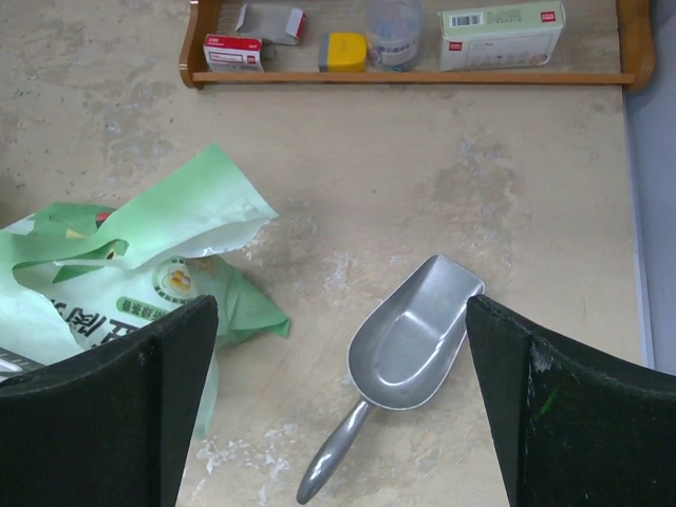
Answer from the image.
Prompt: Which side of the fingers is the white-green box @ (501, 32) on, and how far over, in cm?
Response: About 15.2 cm to the right.

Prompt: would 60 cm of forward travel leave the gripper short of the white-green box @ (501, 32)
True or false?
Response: False

